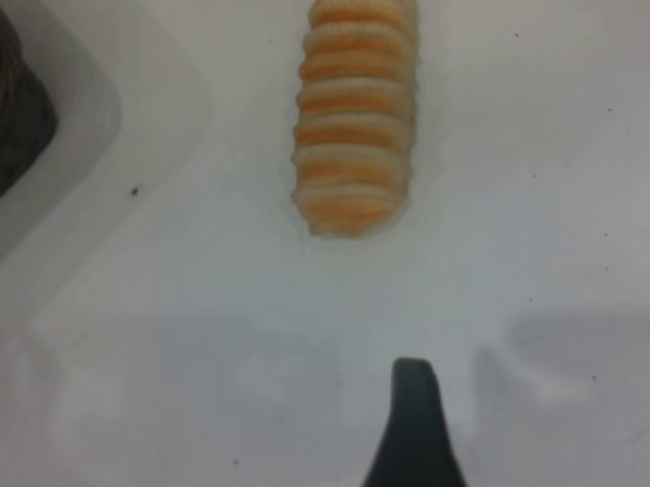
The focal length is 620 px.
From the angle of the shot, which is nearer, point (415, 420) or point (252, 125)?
point (415, 420)

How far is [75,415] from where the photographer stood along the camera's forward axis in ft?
1.20

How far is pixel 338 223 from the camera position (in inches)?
12.38

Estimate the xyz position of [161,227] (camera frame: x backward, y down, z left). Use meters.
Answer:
(-0.373, -0.013, 0.095)

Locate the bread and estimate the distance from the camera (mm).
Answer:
(353, 117), 311 mm

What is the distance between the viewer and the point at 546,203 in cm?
32.2

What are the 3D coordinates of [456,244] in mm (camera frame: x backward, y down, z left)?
(-329, -3, -73)

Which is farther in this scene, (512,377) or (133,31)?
(133,31)

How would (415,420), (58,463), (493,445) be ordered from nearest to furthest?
1. (415,420)
2. (493,445)
3. (58,463)

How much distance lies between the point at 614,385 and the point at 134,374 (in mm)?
256

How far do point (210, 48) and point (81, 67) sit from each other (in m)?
0.09

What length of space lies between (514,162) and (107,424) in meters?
0.27

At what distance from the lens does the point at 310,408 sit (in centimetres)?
33.2

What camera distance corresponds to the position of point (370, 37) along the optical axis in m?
0.32

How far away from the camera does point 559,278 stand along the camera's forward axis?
0.31 metres

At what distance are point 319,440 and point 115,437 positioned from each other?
0.12 meters

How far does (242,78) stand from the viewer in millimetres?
377

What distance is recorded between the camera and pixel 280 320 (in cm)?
34.5
